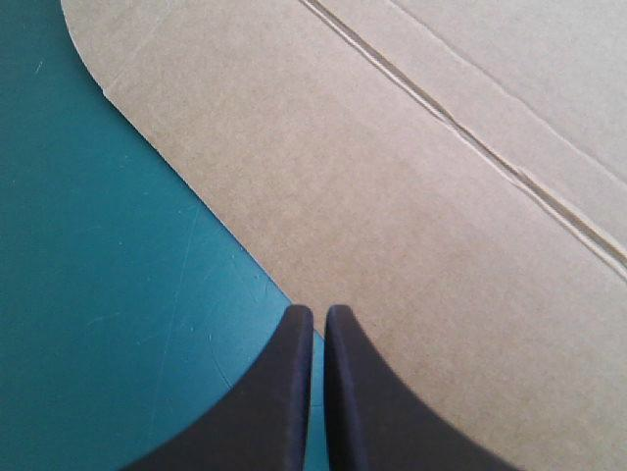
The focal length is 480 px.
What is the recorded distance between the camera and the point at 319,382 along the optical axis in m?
0.196

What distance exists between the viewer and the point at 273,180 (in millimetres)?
223

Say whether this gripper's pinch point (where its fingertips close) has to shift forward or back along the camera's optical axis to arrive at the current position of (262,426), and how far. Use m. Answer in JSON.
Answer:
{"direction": "back", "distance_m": 0.053}

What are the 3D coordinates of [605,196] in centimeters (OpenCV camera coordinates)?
(12.3, -0.7, 20.4)

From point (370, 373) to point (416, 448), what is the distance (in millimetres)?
23

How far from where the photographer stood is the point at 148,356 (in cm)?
20.8

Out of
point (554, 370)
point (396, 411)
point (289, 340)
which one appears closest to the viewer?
point (396, 411)

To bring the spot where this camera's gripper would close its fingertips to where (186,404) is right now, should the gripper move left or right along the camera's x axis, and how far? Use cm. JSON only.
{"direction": "left", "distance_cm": 5.3}

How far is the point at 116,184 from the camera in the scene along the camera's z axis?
0.232 m

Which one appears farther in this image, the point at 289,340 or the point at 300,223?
the point at 300,223

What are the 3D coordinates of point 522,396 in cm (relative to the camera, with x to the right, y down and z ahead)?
(8.0, 7.0, 18.7)

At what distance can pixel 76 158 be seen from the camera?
0.239 m

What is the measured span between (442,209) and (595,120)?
78 mm

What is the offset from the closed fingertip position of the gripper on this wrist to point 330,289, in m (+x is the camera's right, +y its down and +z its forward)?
(0.006, 0.001, 0.084)

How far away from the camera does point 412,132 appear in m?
0.222

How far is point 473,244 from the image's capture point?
0.205 m

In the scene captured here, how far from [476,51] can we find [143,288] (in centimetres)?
18.8

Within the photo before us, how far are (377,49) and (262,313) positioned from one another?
0.136m

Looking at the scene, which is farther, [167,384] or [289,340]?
[167,384]

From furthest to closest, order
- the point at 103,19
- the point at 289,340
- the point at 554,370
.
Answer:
the point at 103,19 → the point at 554,370 → the point at 289,340

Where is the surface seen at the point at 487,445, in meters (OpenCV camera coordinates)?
(0.066, 0.087, 0.183)

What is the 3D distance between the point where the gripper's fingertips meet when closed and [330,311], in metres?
0.013

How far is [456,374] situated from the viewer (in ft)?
0.628

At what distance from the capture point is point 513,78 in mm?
224

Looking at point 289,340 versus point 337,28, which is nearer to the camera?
point 289,340

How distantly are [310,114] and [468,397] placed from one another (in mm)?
140

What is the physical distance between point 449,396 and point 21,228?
8.11 inches
